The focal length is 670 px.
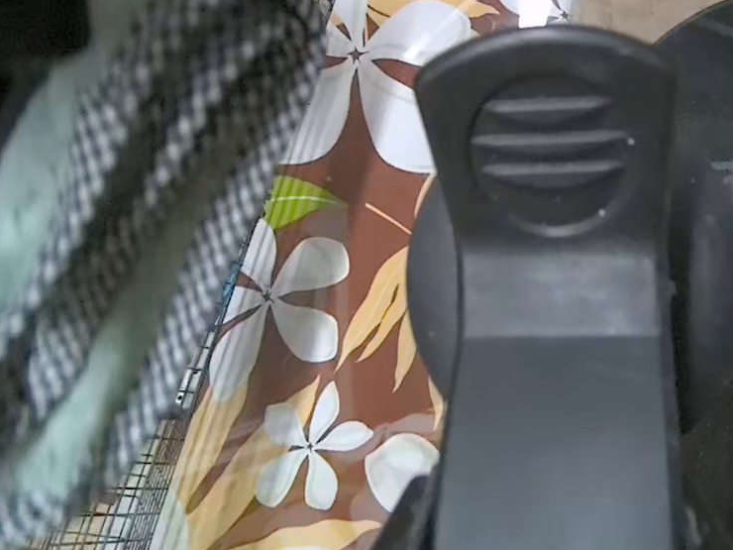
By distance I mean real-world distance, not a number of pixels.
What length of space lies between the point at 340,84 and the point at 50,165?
1.863 ft

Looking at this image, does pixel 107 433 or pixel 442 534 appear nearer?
pixel 442 534

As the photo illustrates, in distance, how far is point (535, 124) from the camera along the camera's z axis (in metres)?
0.081

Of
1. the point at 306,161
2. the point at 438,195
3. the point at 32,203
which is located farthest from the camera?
the point at 306,161

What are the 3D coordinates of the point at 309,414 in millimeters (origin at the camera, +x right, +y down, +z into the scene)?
(-40, 110, 658)

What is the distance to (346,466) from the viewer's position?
667mm

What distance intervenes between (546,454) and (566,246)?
0.081ft

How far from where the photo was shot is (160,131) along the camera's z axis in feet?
0.395

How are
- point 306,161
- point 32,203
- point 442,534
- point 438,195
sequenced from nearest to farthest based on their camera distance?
point 442,534 → point 438,195 → point 32,203 → point 306,161

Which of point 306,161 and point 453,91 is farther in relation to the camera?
point 306,161

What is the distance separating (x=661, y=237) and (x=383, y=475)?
0.616 metres

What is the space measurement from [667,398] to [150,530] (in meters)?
0.593

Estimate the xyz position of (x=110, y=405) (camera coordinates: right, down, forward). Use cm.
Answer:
(-4.1, 1.9, 13.8)

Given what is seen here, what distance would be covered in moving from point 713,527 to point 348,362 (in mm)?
594

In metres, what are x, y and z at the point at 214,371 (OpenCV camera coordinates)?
(-0.115, 0.068, 0.636)

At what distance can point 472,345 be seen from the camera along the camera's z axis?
0.303 feet

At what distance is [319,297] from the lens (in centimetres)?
66.3

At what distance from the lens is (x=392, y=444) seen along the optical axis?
68.1 centimetres

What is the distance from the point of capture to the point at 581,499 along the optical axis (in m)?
0.078

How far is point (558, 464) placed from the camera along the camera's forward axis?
81 mm

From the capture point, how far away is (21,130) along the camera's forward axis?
0.131 metres

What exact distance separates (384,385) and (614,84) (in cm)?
61.5

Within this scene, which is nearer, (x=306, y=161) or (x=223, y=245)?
(x=223, y=245)
